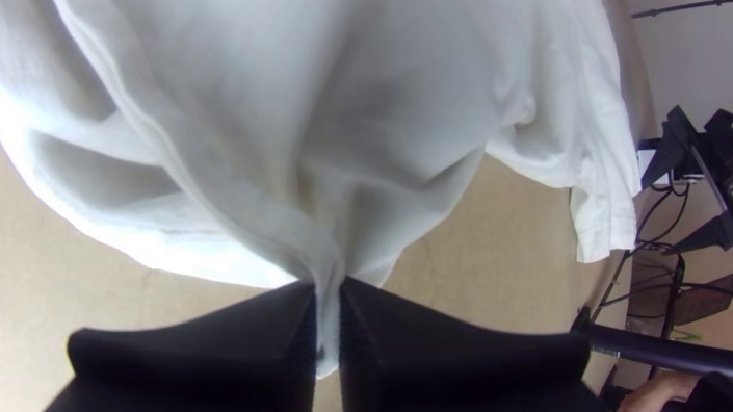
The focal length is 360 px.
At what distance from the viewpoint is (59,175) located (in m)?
0.084

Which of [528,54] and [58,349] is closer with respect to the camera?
[58,349]

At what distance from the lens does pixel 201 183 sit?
11.1cm

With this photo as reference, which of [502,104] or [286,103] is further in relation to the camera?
[502,104]

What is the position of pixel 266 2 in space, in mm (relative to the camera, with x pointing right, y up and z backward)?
(-37, 79, -120)

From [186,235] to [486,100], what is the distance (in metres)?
0.158

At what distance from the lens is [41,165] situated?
0.263 ft

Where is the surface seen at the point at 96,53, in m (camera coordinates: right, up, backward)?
(-0.088, 0.050, -0.086)

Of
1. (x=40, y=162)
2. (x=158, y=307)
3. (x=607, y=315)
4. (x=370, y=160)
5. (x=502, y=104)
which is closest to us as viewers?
(x=40, y=162)

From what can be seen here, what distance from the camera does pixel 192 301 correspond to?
116 millimetres

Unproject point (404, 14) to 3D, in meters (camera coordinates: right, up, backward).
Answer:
(0.021, 0.095, -0.160)

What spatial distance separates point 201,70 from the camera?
4.41 inches

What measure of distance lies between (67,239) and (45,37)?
0.072 m

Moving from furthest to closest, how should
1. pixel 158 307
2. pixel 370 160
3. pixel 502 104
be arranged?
pixel 502 104
pixel 370 160
pixel 158 307

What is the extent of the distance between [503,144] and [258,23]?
0.147 meters

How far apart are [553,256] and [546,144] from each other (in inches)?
4.21

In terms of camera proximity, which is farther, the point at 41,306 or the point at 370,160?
the point at 370,160

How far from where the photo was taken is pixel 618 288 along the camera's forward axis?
0.418 metres

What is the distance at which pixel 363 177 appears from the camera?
141 millimetres

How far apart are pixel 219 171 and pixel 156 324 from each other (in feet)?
0.200

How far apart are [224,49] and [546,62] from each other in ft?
0.681

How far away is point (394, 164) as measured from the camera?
15.1cm

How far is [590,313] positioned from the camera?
329 mm
